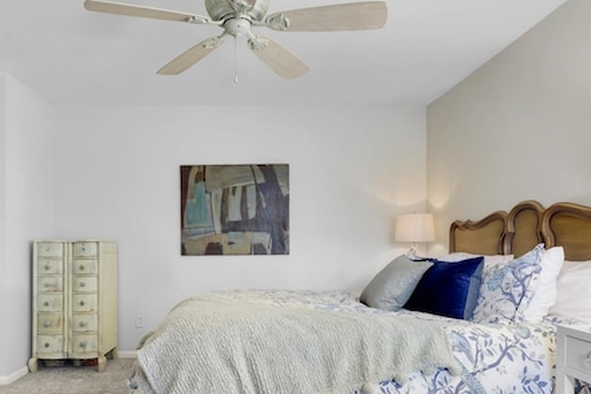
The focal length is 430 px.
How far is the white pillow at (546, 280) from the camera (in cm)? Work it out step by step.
Endpoints: (558, 246), (535, 322)
Actual size ~ 37.9 cm
Size in the image = sqrt((558 - 535)**2 + (322 - 246)**2) = 79 px
Depth = focal length * actual size / size in the image = 430 * 37.9 / 79 = 206.3 cm
